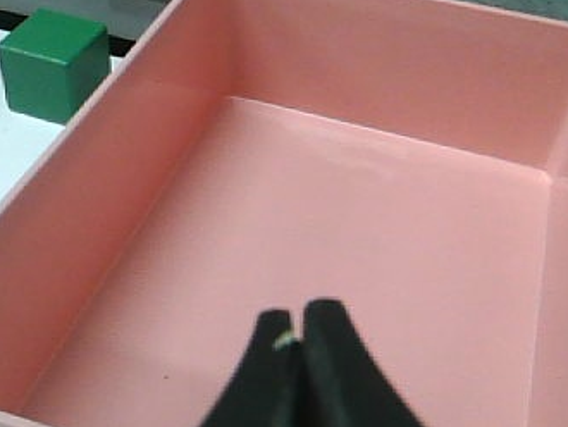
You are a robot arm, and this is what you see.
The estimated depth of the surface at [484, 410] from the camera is 16 in.
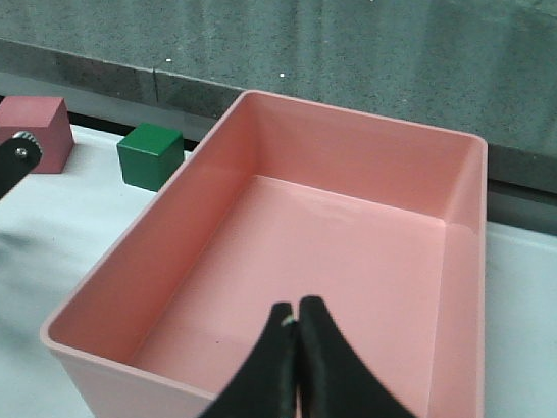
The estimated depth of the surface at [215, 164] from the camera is 18 in.
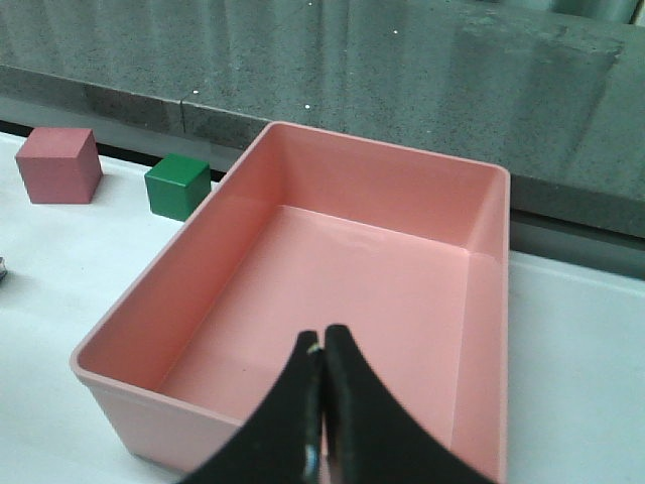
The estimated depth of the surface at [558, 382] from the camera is 16 in.
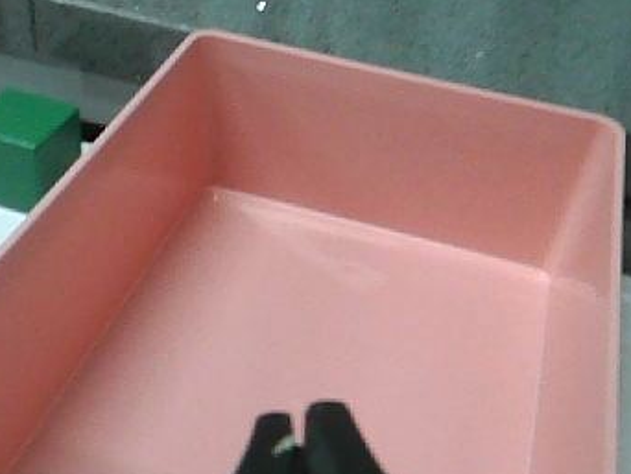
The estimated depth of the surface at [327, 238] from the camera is 21 in.
